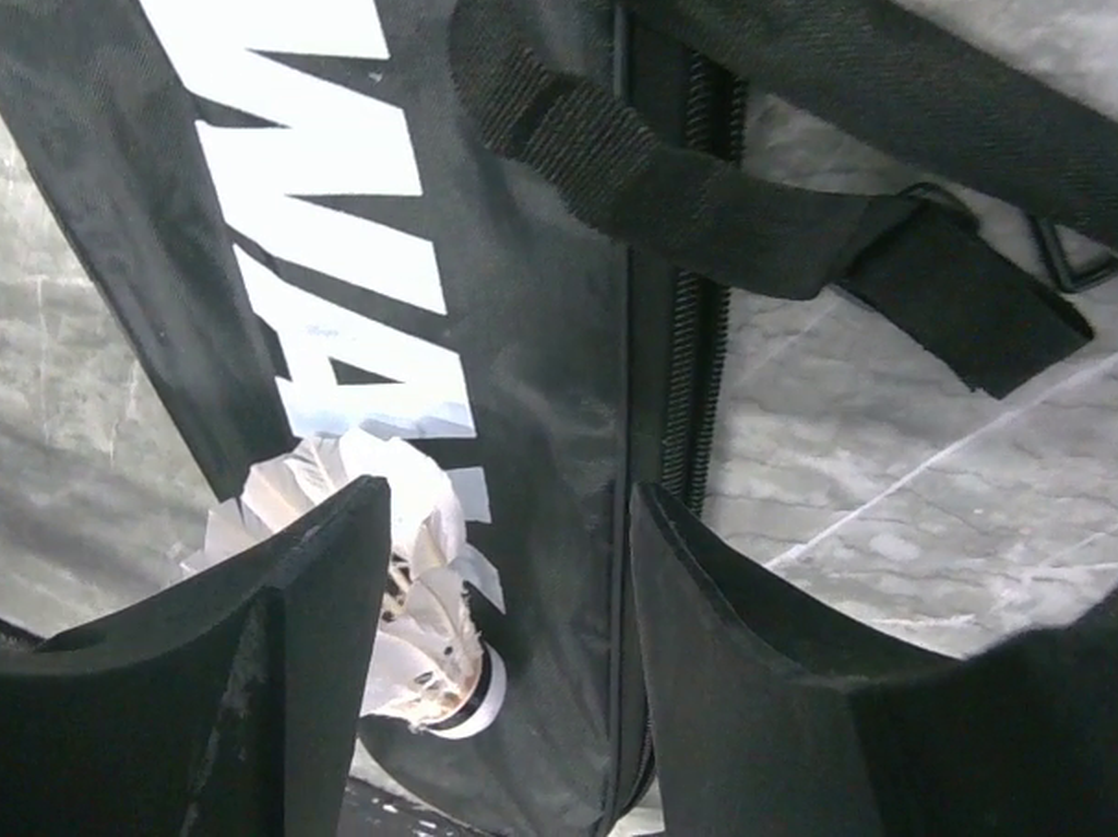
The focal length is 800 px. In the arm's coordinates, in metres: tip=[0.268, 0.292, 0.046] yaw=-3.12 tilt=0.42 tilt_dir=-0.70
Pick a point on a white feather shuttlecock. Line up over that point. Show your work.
White feather shuttlecock: pixel (432, 618)
Going straight down, the gripper lands at: (553, 405)
Error right in the picture ≈ -0.020 m
Error up in the picture ≈ -0.047 m
Picture right, in the arm's axes = (cos(yaw), sin(yaw)) = (cos(-3.12), sin(-3.12)) = (-1.000, -0.022)
Picture up, in the arm's axes = (-sin(yaw), cos(yaw)) = (0.022, -1.000)
Move = error right · picture right + error up · picture up = -0.020 · (-1.000, -0.022) + (-0.047) · (0.022, -1.000) = (0.019, 0.047) m
New position = tip + move = (0.268, 0.292) + (0.019, 0.047) = (0.287, 0.339) m
Length of the move = √(0.019² + 0.047²) = 0.051 m
Lined up already (within 0.02 m)? 0.051 ≥ 0.02, so no
